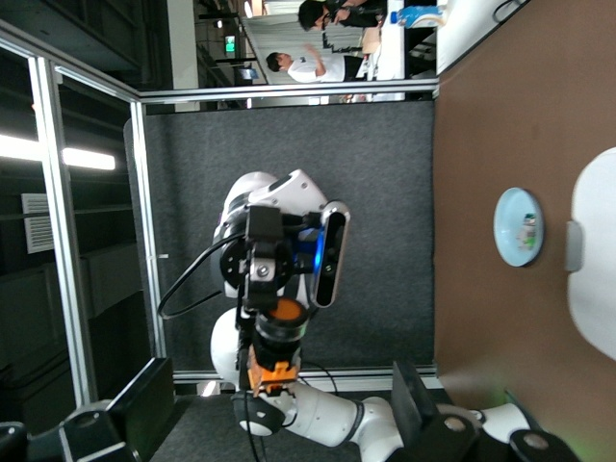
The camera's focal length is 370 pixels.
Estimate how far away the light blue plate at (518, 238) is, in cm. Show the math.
Actual size ≈ 18.1 cm
Edge pixels: (518, 188), (518, 266)
Size in pixels = 266 − 188 = 78 px
Distance = focal length × actual size / size in pixels = 370 × 18.1 / 78 = 85.9 cm
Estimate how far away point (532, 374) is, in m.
0.85
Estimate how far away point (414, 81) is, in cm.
143.4
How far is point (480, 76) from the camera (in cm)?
105.7
